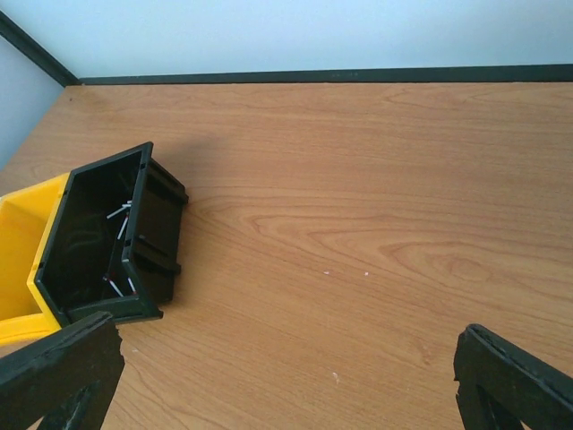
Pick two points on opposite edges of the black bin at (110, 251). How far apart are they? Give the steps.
Real size ≈ 13.0 cm
Opposite edges: (56, 218), (176, 254)
Size in the image = √((176 − 56)² + (254 − 218)²) = 125 px
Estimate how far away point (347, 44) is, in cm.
41.5
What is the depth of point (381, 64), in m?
0.420
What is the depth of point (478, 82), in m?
0.351
